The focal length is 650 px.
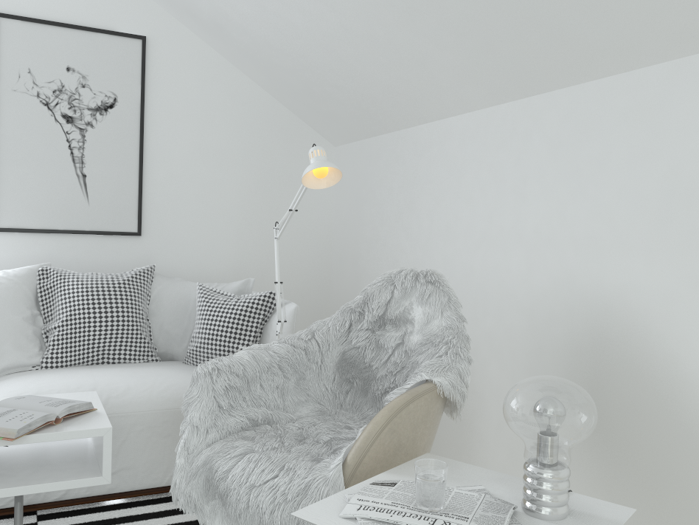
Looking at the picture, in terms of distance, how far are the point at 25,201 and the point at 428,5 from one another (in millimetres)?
2223

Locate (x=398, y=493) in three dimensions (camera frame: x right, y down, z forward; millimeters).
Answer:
(102, 481, 1368)

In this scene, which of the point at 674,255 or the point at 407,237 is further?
the point at 407,237

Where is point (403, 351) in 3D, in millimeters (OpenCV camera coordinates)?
(176, 290, 2131)

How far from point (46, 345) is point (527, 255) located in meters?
2.09

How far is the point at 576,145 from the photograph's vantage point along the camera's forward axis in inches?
89.5

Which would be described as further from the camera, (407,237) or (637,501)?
(407,237)

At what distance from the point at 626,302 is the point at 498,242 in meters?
0.66

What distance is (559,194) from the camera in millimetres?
2346

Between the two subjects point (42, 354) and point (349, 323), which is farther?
point (42, 354)

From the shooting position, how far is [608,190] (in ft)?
7.05

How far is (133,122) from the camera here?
11.5 feet

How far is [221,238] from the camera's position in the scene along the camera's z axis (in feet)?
12.3

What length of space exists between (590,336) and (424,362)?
2.04 feet

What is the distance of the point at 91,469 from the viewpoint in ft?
6.15

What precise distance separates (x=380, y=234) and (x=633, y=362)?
1688 millimetres

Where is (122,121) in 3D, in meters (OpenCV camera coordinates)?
(-1.21, -0.75, 3.46)

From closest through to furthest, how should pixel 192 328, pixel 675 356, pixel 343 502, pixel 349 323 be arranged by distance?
pixel 343 502 → pixel 675 356 → pixel 349 323 → pixel 192 328

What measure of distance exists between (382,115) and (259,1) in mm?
804

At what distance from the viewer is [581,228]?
7.39ft

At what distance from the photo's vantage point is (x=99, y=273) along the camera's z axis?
3163 millimetres

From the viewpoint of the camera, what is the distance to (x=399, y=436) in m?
1.66

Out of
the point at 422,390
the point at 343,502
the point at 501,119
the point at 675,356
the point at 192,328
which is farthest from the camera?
the point at 192,328
